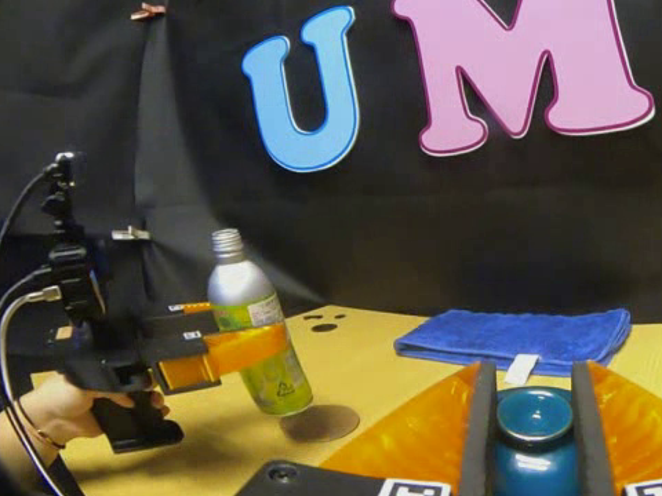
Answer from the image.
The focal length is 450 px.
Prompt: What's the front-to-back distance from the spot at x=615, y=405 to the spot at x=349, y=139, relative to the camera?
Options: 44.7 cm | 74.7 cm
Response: 74.7 cm

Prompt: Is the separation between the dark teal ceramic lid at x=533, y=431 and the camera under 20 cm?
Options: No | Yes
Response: Yes

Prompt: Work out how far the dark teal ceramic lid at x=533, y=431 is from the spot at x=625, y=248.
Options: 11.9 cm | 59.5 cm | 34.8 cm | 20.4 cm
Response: 59.5 cm

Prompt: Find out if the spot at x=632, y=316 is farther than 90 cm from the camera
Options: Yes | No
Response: No

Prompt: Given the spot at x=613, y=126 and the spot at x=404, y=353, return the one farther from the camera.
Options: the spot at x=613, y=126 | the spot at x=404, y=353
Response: the spot at x=404, y=353

